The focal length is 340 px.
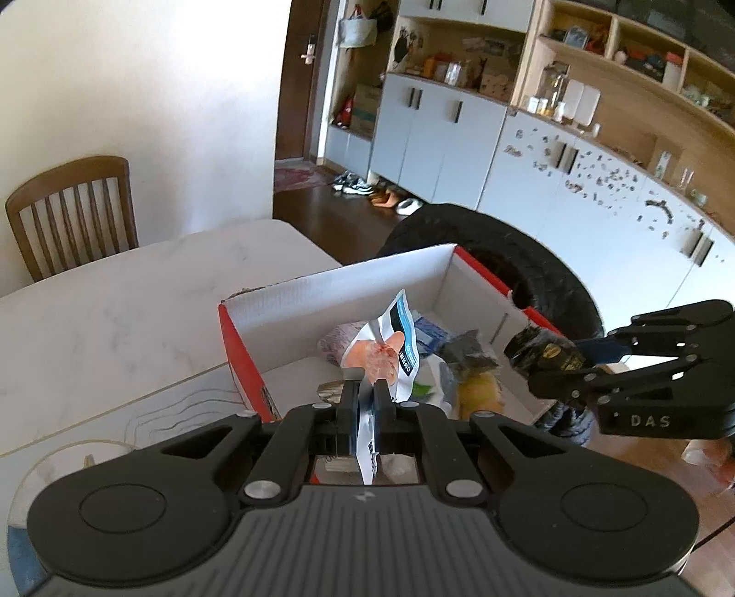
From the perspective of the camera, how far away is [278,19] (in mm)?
831

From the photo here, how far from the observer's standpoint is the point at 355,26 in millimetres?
2117

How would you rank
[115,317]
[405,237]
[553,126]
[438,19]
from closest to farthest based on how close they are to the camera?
[115,317], [405,237], [553,126], [438,19]

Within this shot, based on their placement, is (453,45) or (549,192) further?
(453,45)

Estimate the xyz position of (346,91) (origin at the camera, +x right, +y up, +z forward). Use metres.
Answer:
(-0.150, 1.848, 2.532)

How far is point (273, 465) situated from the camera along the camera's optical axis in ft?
0.220

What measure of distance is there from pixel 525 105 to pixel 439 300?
5.667 ft

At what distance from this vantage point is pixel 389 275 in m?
0.372

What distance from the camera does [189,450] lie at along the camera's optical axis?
0.074 meters

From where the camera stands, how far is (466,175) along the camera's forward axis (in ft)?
6.311

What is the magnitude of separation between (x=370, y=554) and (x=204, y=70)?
1.223 m

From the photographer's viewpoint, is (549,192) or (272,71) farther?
(549,192)

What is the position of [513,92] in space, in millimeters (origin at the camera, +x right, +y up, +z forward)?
(811, 1168, 1476)

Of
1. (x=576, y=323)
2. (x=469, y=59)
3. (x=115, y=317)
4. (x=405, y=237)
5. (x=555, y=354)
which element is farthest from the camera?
(x=469, y=59)

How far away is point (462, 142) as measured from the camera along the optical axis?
6.064ft

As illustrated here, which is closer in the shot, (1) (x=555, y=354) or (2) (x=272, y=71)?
(1) (x=555, y=354)

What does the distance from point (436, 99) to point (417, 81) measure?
0.210 m

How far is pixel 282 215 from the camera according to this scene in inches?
86.68

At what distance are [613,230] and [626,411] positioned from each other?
1698 millimetres

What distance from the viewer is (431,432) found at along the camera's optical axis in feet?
0.277

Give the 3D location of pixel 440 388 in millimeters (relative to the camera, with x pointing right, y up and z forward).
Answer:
(63, -67, 275)

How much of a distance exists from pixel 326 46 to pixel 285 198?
1.433 metres

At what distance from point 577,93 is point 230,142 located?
183.4cm
